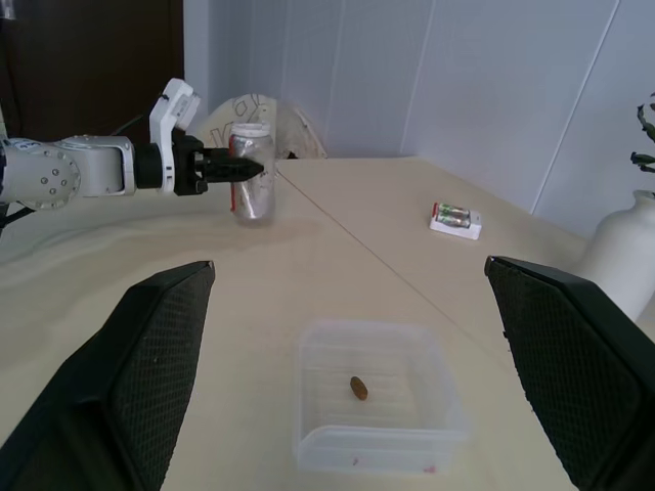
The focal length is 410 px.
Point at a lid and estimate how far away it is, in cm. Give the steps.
Position in the image: (251, 130)
Opposite edges: (231, 130), (269, 129)
Size in pixels = sqrt((269 - 231)^2 + (130 - 129)^2) = 38 px
Real size ≈ 4.4 cm
Depth = focal length * real size / size in pixels = 410 * 4.4 / 38 = 47.5 cm
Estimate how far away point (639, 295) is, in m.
0.429
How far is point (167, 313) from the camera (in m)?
0.074
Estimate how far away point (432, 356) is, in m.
0.333
